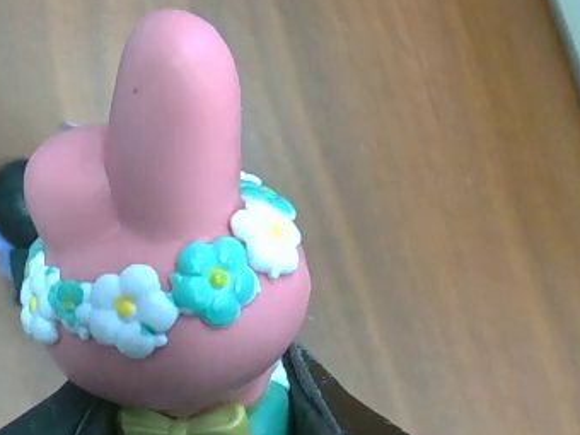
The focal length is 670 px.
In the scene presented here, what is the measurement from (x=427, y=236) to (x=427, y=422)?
0.246 feet

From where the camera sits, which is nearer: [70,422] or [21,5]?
[70,422]

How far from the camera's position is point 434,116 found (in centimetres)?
30.1

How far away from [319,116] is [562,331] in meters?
0.134

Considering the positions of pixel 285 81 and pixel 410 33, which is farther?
pixel 410 33

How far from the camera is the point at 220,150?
0.086 m

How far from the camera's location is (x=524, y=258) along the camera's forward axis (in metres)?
0.293

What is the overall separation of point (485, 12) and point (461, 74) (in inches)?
1.37

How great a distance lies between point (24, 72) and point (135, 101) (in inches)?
7.92

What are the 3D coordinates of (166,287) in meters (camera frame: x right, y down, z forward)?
(-0.016, 0.009, 0.086)

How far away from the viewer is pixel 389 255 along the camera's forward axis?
0.910ft

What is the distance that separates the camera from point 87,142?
3.51 inches

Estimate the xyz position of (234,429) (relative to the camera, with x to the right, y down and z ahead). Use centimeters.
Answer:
(-0.8, 3.2, 10.0)

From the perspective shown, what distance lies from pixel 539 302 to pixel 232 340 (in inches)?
9.07

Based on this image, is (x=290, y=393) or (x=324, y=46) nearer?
(x=290, y=393)

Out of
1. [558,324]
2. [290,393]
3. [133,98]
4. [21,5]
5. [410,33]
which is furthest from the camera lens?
[410,33]

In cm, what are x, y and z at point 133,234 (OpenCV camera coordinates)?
(-2.1, 0.2, 8.7)

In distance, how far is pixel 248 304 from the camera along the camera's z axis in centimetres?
8.9

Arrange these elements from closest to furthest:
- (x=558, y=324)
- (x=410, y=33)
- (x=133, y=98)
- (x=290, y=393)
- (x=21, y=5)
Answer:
(x=133, y=98) → (x=290, y=393) → (x=21, y=5) → (x=558, y=324) → (x=410, y=33)

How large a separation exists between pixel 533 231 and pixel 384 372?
0.302ft

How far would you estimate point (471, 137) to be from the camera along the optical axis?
0.993 feet

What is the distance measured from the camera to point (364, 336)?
10.44 inches

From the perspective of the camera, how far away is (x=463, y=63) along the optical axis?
31.2 cm
